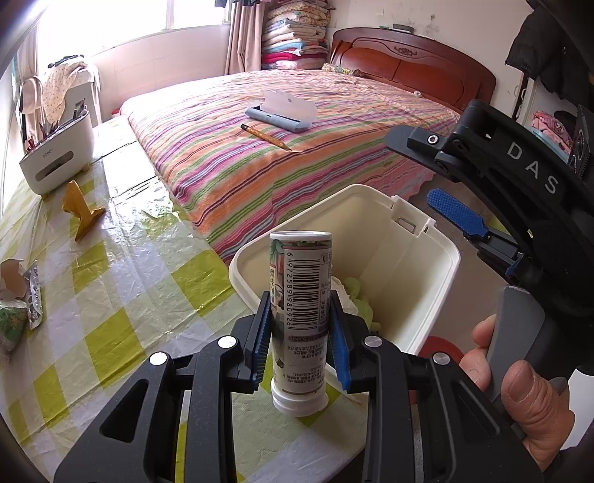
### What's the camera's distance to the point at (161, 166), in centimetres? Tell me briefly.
From the lens, the point at (161, 166) is about 35.5 cm away.

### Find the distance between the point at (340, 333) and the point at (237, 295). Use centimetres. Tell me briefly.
The point at (340, 333) and the point at (237, 295) sit about 11.5 cm from each other.

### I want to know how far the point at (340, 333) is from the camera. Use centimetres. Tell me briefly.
The camera is separated from the point at (340, 333) by 8.4 cm.

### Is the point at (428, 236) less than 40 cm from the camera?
Yes

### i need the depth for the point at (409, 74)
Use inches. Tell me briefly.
In camera coordinates, the point at (409, 74) has a depth of 56.3 in.

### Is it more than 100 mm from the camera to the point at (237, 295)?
Yes

